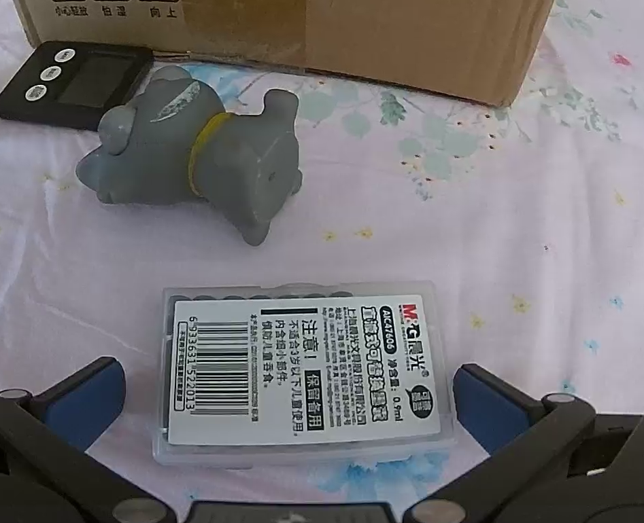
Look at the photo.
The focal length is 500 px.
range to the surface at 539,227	188 millimeters
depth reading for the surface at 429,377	145 millimeters
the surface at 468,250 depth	180 millimeters
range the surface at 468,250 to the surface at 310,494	101 millimeters
